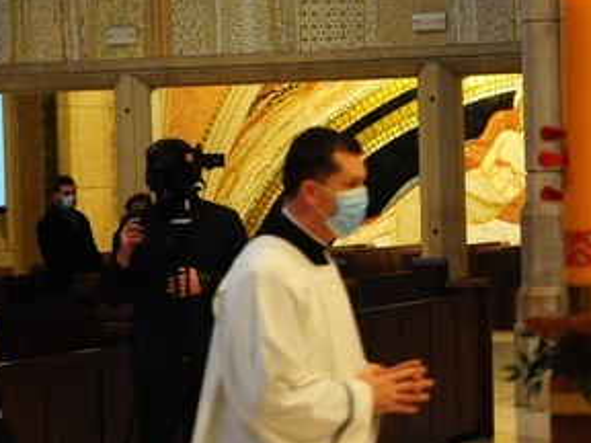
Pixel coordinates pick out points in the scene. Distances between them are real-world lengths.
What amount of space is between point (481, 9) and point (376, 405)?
571 inches

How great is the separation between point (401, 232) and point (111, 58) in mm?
4353

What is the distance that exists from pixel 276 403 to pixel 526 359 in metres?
0.62

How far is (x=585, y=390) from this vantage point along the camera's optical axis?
4.04 m

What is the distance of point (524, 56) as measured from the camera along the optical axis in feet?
45.6

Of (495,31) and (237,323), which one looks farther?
(495,31)

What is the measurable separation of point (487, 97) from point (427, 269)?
9.78m

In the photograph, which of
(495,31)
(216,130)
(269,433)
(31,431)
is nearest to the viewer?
(269,433)

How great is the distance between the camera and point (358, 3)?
1924 cm

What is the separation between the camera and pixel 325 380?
182 inches

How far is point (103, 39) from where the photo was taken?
19994mm

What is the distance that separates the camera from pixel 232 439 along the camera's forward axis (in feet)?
15.5

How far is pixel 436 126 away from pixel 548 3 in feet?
17.6

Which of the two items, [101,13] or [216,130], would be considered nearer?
[101,13]

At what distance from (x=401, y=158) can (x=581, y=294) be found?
737 inches

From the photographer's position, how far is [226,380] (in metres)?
4.67

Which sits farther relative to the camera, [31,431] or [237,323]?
[31,431]

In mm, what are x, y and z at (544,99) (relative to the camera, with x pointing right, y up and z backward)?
(1570, 768, -13749)

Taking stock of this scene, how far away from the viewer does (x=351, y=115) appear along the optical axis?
75.3 feet

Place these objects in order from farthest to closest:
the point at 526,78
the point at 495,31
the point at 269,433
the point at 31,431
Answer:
the point at 495,31, the point at 526,78, the point at 31,431, the point at 269,433

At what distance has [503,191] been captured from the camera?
22.6m

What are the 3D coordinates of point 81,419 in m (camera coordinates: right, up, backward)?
(-0.83, -0.76, -8.38)

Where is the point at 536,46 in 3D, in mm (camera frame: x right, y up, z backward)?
(1527, 1109, -13839)
